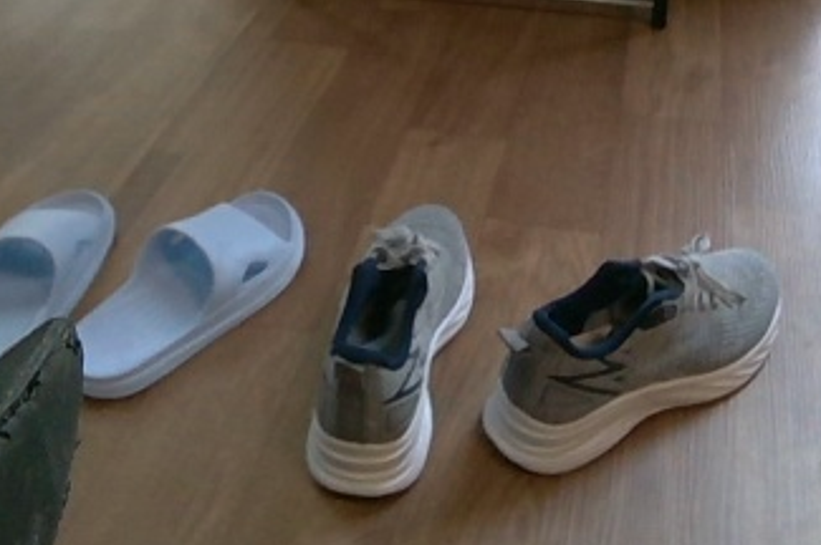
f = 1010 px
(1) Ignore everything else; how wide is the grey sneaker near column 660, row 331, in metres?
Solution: Roughly 0.103 metres.
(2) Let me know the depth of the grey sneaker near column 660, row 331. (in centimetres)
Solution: Roughly 69.2 centimetres.
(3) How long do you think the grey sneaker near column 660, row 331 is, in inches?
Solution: Roughly 9.5 inches.
